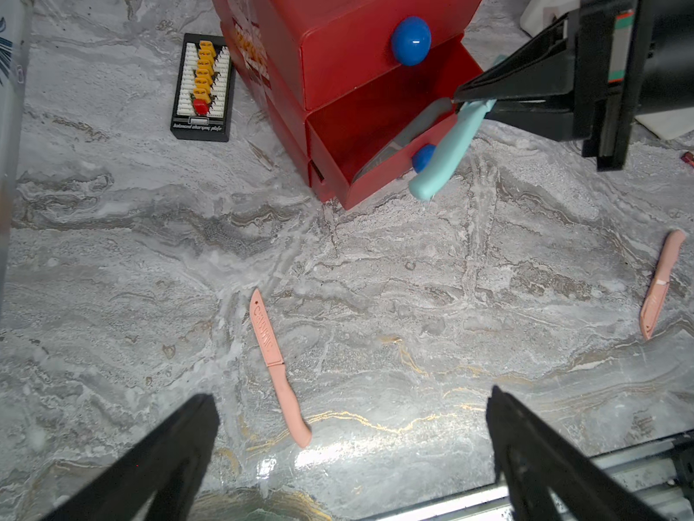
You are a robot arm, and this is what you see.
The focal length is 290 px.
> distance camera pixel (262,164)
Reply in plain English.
Depth: 38.9 cm.
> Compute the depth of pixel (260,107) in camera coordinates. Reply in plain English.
Estimated at 38.9 cm.
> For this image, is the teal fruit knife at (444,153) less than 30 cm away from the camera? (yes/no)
Yes.
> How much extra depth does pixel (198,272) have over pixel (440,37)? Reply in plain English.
Estimated 9.6 cm.
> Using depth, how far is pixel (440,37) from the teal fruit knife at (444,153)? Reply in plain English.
About 15.2 cm.
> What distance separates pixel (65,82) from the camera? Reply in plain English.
Somewhere near 38.5 cm.
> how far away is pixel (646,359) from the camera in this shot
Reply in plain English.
Estimated at 39.0 cm.
